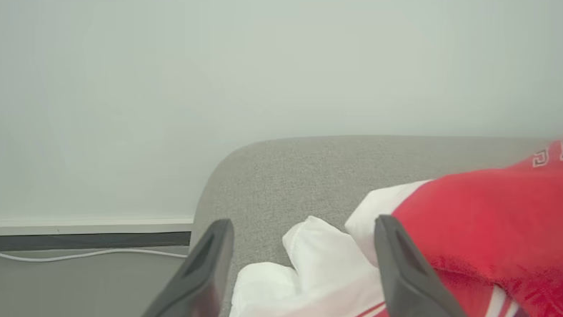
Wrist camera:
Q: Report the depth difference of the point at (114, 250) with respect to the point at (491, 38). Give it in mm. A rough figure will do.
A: around 182 millimeters
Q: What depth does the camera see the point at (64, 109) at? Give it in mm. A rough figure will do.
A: around 570 millimeters
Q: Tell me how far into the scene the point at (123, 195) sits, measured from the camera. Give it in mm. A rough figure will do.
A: around 677 millimeters
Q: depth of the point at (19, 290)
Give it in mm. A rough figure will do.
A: around 640 millimeters
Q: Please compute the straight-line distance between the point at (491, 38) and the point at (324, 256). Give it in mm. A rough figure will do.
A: around 503 millimeters
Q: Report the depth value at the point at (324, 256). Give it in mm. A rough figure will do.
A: around 233 millimeters
